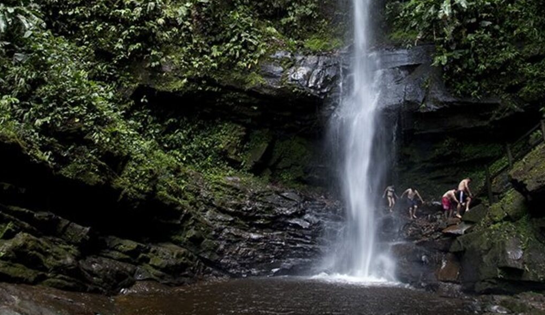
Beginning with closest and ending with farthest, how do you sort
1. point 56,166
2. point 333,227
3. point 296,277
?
point 56,166, point 296,277, point 333,227

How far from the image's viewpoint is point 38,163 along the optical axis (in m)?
7.40

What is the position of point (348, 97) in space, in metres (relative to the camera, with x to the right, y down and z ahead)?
(2.54, -2.02, 14.20)

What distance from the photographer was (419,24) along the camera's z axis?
13914 mm

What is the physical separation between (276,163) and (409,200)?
182 inches

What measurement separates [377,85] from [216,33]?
5.88 m

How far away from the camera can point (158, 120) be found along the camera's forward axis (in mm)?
13990

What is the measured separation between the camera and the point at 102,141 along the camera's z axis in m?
9.02

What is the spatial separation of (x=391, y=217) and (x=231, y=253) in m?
5.16

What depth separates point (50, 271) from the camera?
663 cm

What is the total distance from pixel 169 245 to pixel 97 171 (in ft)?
8.64

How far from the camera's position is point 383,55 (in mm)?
14407

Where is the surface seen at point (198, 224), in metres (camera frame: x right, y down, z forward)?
(-1.92, 1.74, 10.87)

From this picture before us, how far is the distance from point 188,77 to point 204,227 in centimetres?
520

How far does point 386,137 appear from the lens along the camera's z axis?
14.2 metres

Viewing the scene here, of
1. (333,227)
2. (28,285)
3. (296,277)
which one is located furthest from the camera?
(333,227)

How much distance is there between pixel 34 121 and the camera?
836 centimetres

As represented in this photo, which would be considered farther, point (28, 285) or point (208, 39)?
point (208, 39)

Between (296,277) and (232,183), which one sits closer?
(296,277)

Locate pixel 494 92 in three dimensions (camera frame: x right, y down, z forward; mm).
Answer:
(6611, -1931, 12643)

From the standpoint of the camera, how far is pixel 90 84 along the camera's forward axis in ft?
32.6

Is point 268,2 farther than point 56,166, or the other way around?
point 268,2

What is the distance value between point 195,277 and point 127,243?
1797 mm
